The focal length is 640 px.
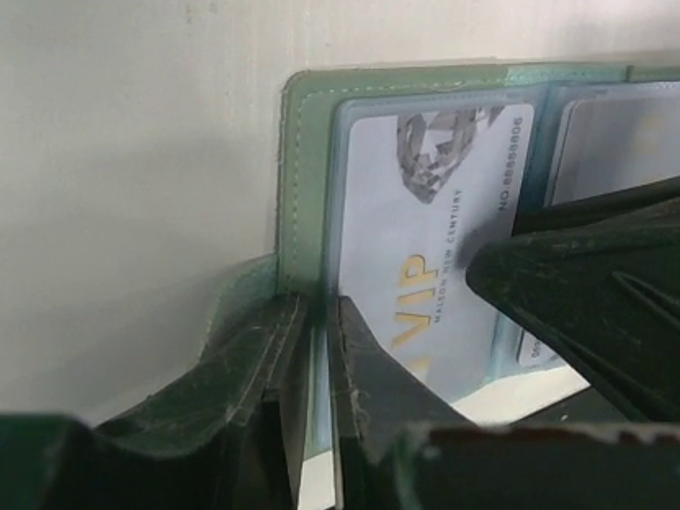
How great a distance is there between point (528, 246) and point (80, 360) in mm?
104

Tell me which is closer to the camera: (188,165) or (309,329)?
(188,165)

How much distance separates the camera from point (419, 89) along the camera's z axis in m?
0.142

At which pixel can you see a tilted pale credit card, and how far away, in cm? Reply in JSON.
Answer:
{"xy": [433, 226], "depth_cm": 15.8}

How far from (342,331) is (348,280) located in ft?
0.124

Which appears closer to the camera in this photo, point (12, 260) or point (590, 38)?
point (12, 260)

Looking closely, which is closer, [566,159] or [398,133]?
[398,133]

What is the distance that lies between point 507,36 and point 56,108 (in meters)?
0.103

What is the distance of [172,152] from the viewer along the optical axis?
4.75 inches

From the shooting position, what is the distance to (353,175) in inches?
5.52

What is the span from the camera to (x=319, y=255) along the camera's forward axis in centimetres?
14.8

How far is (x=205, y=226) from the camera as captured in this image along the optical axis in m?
0.132

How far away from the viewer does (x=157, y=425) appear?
73mm

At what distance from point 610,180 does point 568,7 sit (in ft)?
0.177

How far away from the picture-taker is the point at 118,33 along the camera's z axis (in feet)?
0.348

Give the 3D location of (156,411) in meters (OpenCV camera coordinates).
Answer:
(-0.023, 0.019, 0.080)

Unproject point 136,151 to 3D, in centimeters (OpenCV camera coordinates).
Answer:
(-3.8, -1.9, 11.7)

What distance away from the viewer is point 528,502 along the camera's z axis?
0.032m
